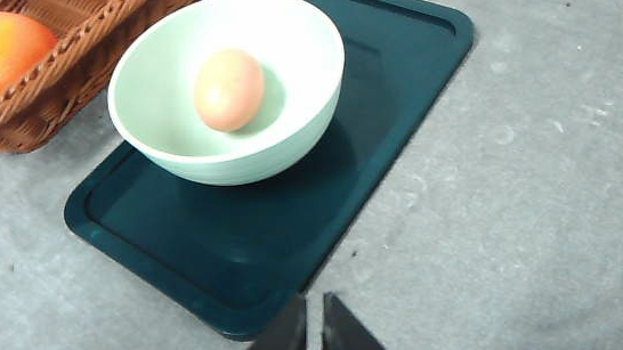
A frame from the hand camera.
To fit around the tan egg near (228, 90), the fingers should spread 45 millimetres.
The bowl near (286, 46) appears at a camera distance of 330 millimetres.
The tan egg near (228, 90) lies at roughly 309 millimetres from the camera.
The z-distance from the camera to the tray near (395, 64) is 352 millimetres.
